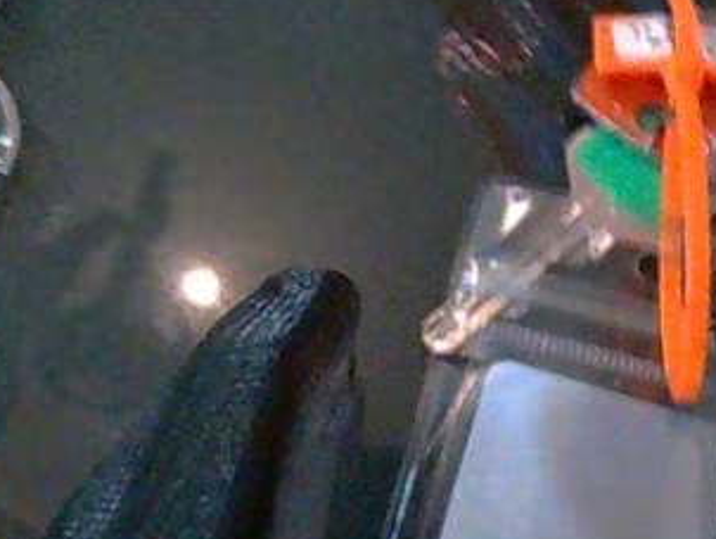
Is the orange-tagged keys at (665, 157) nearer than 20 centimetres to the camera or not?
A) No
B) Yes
B)
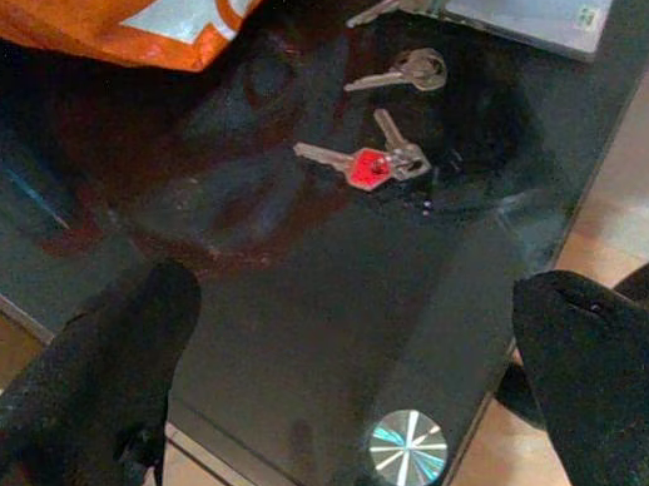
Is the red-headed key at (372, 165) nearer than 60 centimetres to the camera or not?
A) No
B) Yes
B)
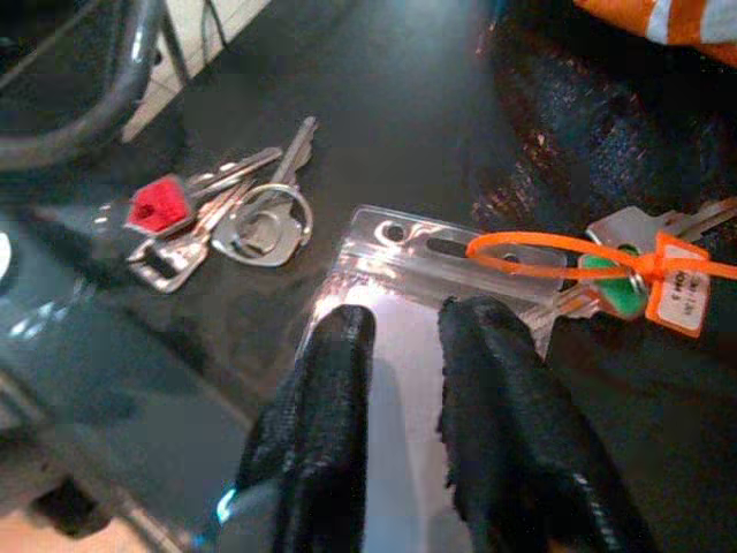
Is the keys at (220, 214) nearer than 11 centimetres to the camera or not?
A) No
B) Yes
A)
